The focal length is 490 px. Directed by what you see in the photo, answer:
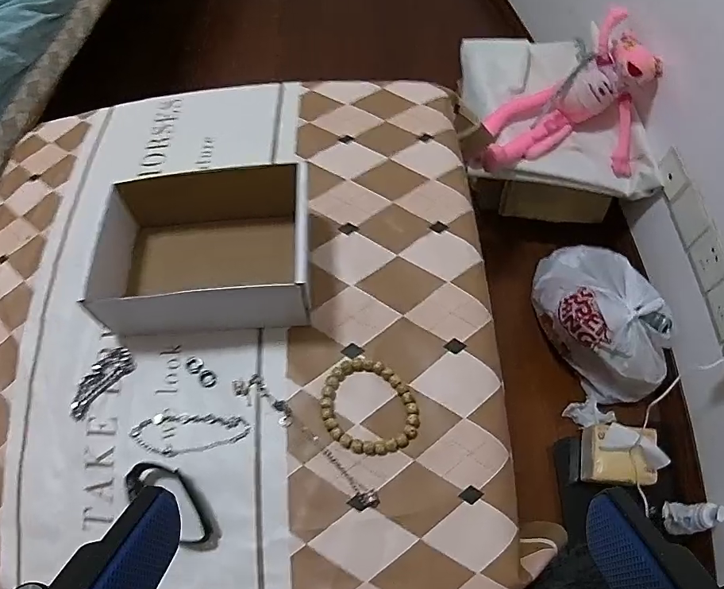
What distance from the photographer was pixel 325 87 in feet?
1.82

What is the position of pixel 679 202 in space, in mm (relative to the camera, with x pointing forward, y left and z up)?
(736, -564, 182)

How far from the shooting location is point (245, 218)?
0.46 meters

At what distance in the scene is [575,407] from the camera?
2.620 feet

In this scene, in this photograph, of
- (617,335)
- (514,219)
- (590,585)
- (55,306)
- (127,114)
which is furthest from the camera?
(514,219)

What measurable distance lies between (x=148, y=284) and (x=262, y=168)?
14.8cm

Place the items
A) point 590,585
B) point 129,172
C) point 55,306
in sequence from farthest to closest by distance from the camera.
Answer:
point 129,172 → point 55,306 → point 590,585

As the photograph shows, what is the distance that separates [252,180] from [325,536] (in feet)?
0.97

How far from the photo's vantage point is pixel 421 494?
1.121 feet

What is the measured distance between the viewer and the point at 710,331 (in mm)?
676

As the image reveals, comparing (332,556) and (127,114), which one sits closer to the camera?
(332,556)

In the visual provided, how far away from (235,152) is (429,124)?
0.700ft

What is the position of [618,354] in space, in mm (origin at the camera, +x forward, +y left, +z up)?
(715, -417, -88)

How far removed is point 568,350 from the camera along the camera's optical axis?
0.79 metres

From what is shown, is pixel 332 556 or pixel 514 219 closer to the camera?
pixel 332 556

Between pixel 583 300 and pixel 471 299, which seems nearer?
pixel 471 299

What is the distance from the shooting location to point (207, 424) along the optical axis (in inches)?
14.39

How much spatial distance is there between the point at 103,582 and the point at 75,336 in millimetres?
398

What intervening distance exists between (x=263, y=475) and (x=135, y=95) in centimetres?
128.5

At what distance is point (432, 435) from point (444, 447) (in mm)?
13

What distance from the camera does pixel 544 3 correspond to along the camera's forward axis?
1128 millimetres

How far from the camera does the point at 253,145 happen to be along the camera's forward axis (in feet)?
1.66

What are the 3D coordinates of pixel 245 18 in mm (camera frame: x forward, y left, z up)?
(1424, 390, 929)
